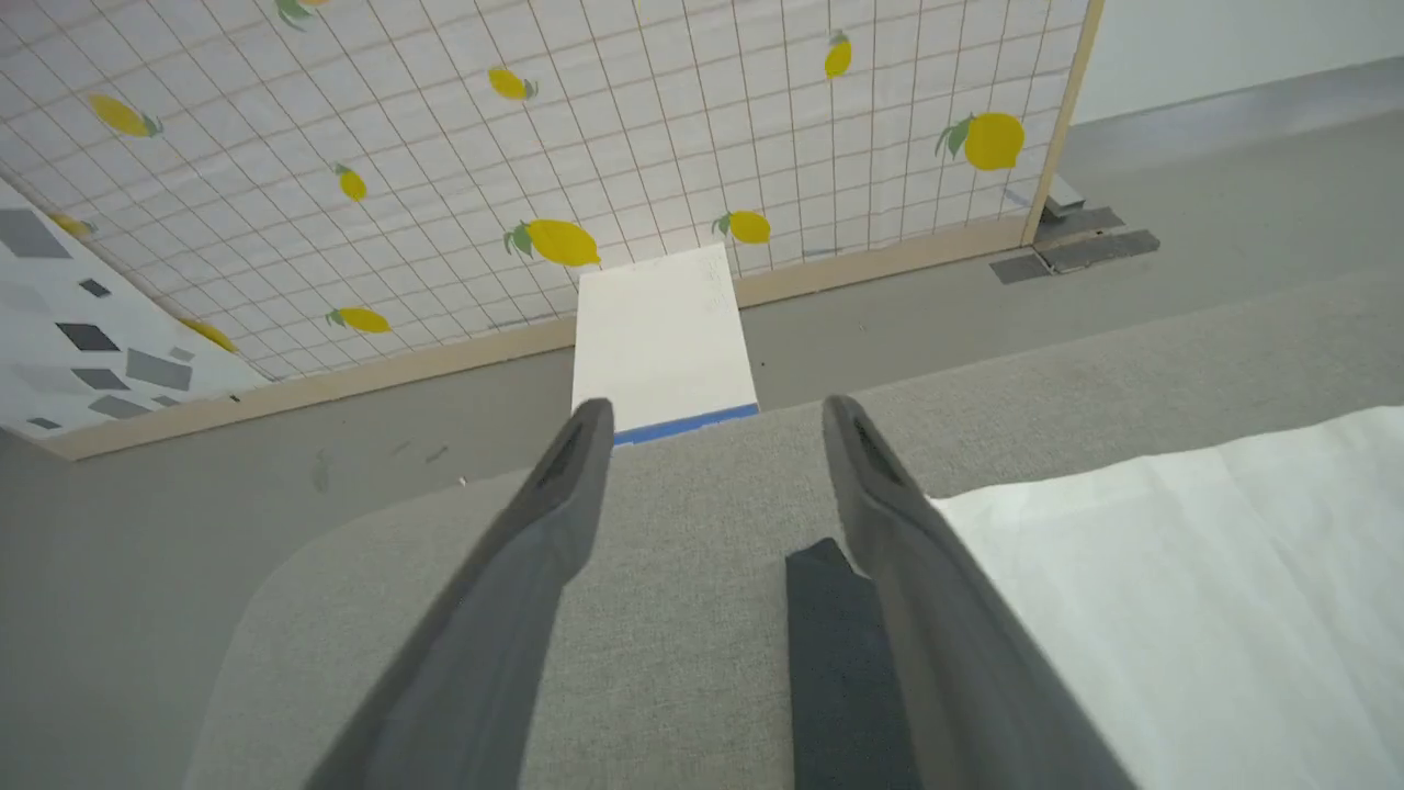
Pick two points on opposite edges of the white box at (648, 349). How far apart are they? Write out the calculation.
Physical span ≈ 22.3 cm
Opposite edges: (573, 367), (742, 329)
Apparent span = √((742 − 573)² + (367 − 329)²) = 173 px
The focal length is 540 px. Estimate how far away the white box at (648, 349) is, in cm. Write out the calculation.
Depth = focal length × physical span ÷ apparent span = 540 × 22.3 ÷ 173 = 69.6 cm
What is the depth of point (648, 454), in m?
0.341
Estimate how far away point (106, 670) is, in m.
0.762
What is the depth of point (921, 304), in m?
0.838
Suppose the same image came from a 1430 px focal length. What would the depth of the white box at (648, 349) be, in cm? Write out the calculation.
Depth = focal length × physical span ÷ apparent span = 1430 × 22.3 ÷ 173 = 184.3 cm
